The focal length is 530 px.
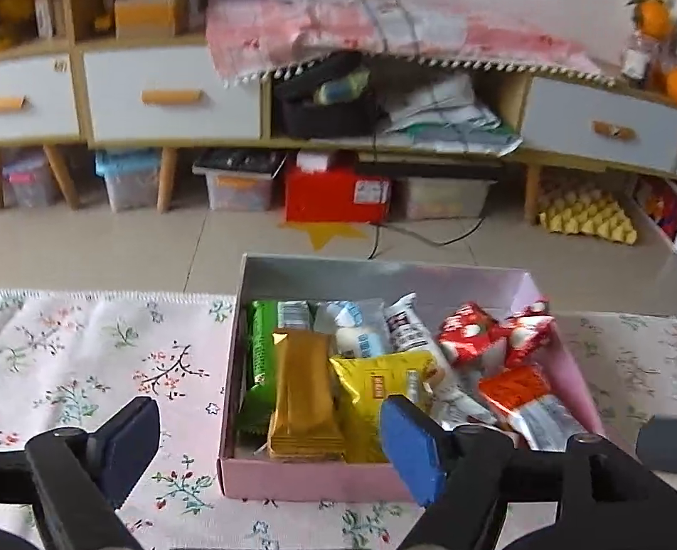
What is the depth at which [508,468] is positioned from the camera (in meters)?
0.091

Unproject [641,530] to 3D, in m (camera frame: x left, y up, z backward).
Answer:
(-0.046, -0.037, -0.062)

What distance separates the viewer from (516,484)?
9.0 centimetres

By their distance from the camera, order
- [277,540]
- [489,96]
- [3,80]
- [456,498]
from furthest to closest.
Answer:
[489,96] → [3,80] → [277,540] → [456,498]

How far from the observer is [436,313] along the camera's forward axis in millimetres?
432

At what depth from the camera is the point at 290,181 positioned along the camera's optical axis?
105.4 centimetres

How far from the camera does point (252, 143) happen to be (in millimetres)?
1005

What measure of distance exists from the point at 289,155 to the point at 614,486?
1.049 metres

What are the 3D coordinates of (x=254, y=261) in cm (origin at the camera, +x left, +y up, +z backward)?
(6.3, 1.0, -40.0)

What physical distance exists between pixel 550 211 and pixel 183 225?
0.837 m

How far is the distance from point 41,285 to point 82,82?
40.2 cm

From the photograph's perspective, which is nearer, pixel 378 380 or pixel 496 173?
pixel 378 380

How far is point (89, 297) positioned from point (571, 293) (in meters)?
0.903

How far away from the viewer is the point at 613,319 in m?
0.458

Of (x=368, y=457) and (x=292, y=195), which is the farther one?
(x=292, y=195)

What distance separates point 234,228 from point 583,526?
104.9 centimetres

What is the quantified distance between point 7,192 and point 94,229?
0.914 ft

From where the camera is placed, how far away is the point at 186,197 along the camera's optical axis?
1146 mm

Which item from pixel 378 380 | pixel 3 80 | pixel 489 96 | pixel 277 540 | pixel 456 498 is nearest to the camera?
pixel 456 498

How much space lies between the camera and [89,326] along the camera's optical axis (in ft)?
1.235

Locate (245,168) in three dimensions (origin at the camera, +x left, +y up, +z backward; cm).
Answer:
(18.3, 21.4, -103.9)

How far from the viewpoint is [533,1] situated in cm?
108.4

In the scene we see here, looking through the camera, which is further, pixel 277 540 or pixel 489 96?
pixel 489 96
